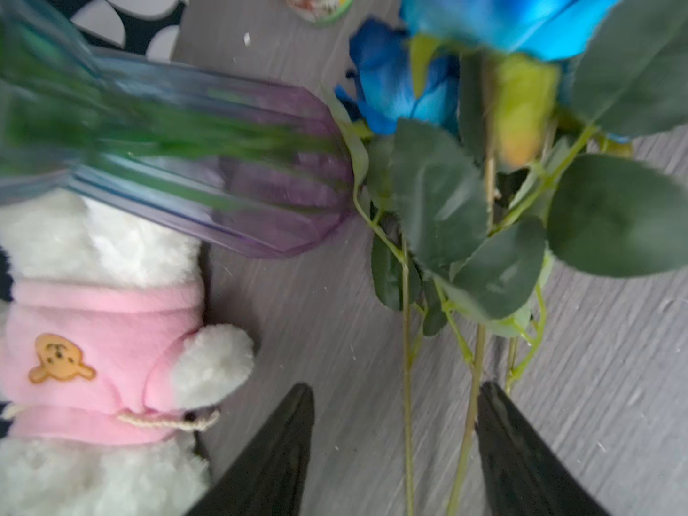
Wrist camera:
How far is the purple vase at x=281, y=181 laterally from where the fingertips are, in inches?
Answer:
Seen from the wrist camera, the purple vase at x=281, y=181 is offset from the fingertips by 2.0in to the left.
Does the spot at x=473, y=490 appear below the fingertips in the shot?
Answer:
Yes.
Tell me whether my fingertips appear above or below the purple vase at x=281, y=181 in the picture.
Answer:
The fingertips appear below the purple vase at x=281, y=181 in the picture.
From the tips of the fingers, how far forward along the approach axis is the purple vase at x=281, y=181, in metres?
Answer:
Moving straight along its axis, the tool tip reaches the level of the purple vase at x=281, y=181 after 0.078m.
